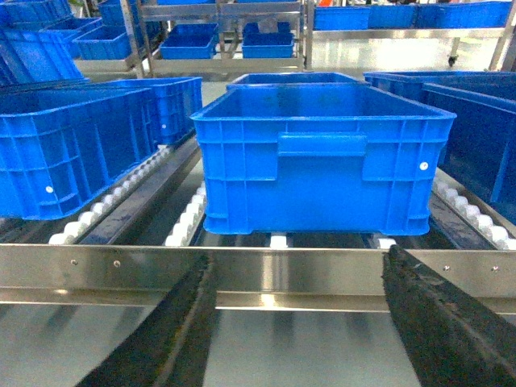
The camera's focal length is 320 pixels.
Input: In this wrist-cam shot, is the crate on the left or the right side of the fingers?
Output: right
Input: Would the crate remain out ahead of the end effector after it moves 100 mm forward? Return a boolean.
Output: True
